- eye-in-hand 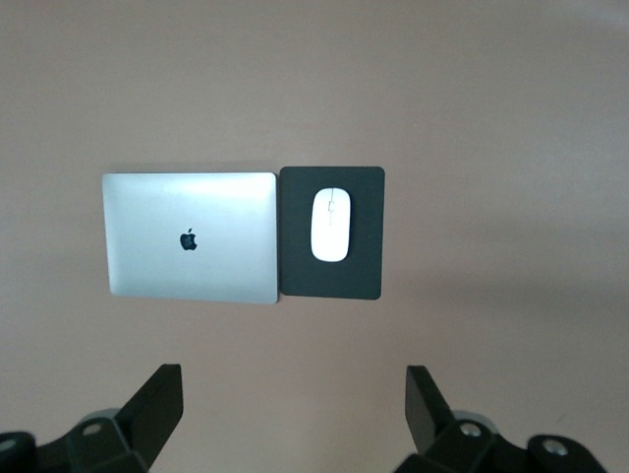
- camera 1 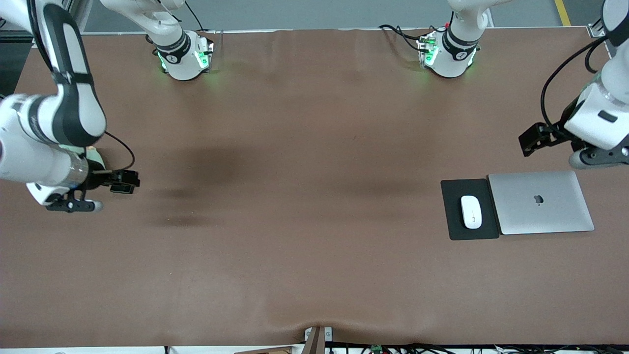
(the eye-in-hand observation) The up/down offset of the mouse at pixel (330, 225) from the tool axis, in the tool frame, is 48 mm up.
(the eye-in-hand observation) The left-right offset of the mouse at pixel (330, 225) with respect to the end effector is 30 mm right.
